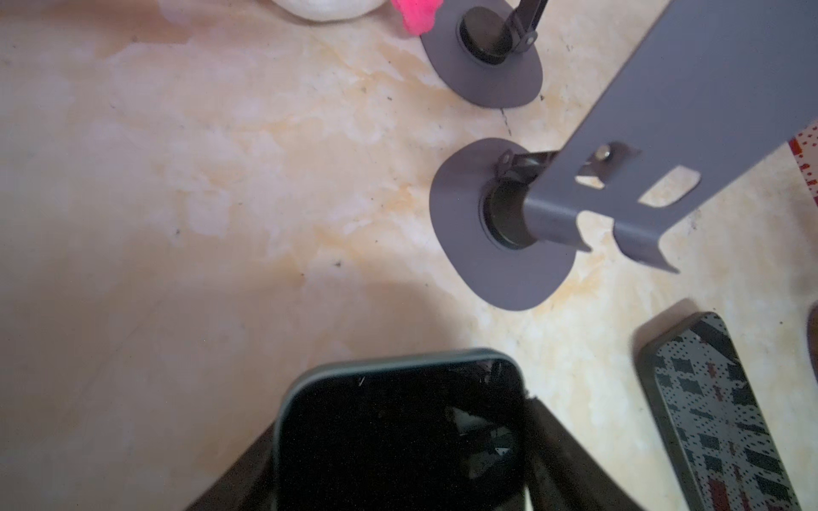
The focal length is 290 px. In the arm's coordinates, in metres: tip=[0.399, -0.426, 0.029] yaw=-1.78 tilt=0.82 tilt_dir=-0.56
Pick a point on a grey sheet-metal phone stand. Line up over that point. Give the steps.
Grey sheet-metal phone stand: at (478, 43)
Where the gripper would land: (396, 409)
Error right in the picture ≈ 0.041 m
Error up in the picture ≈ 0.172 m
Picture right, in the arm's axes = (cos(yaw), sin(yaw)) = (cos(-1.78), sin(-1.78)) = (-0.208, -0.978)
Picture up, in the arm's axes = (-sin(yaw), cos(yaw)) = (0.978, -0.208)
Move = error right × picture right + error up × picture up = 0.041 × (-0.208, -0.978) + 0.172 × (0.978, -0.208) = (0.160, -0.076) m
Goal = tip + move = (0.399, -0.426) + (0.160, -0.076) = (0.559, -0.502) m
Distance to move = √(0.160² + (-0.076)²) = 0.177 m
Lined up to begin with (within 0.02 m)? 0.177 ≥ 0.02, so no
